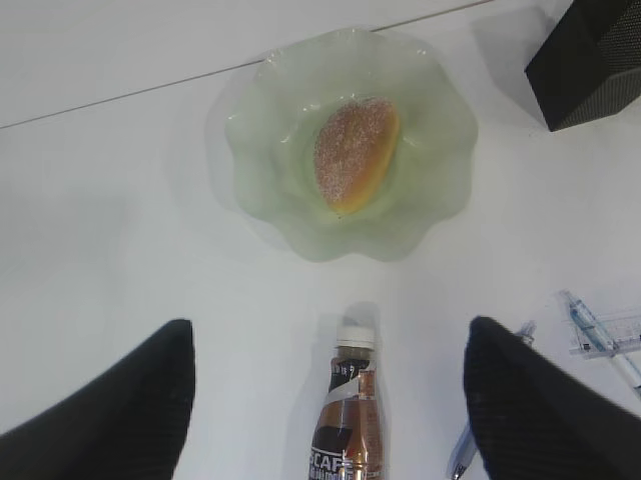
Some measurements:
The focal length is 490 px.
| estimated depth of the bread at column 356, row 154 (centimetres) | 41.3 |
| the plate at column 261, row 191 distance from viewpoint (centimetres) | 43.9 |
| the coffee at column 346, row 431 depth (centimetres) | 37.8 |
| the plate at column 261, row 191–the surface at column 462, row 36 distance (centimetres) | 26.7 |
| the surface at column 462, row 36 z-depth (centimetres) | 51.1 |
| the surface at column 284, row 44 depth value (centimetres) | 51.1 |
